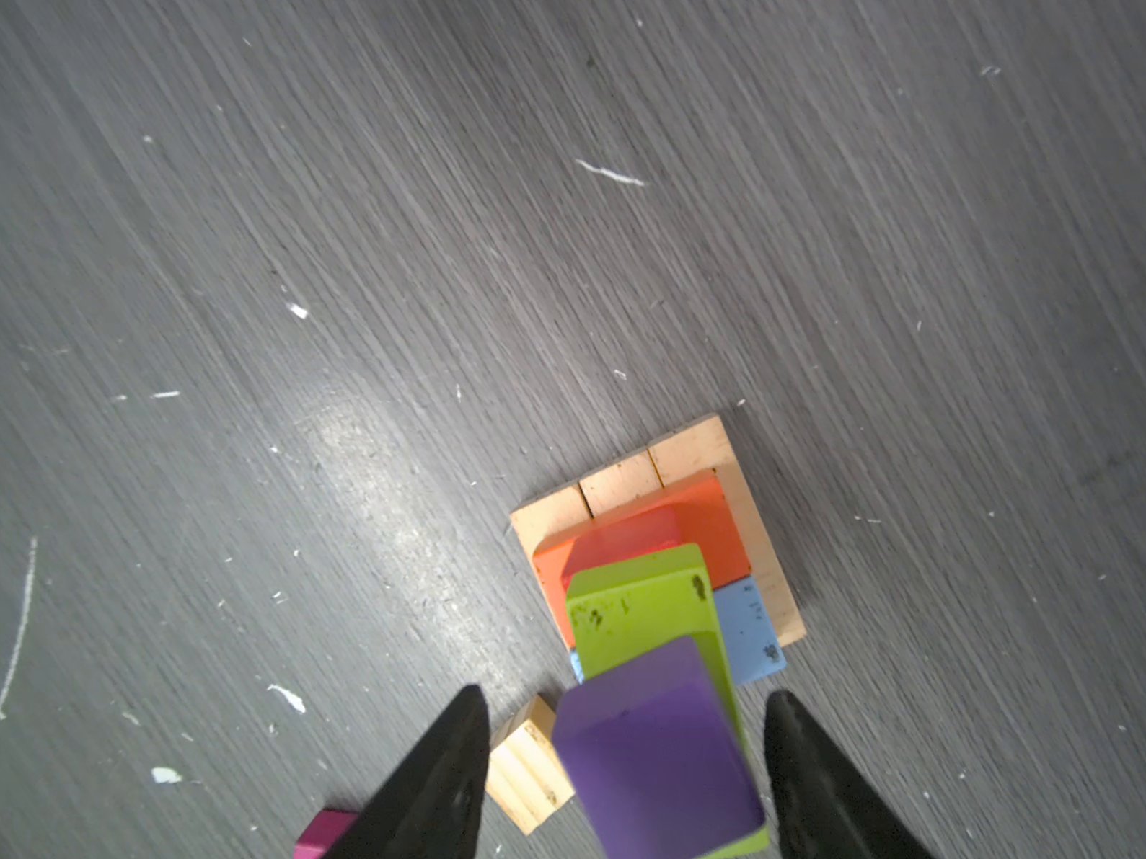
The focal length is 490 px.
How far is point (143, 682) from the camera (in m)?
0.185
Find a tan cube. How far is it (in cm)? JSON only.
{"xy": [529, 788], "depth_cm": 16.8}
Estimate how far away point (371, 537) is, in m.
0.176
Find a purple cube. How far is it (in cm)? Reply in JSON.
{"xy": [645, 740], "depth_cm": 8.6}
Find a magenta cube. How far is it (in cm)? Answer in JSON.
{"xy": [322, 830], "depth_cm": 17.8}
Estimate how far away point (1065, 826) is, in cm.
17.8
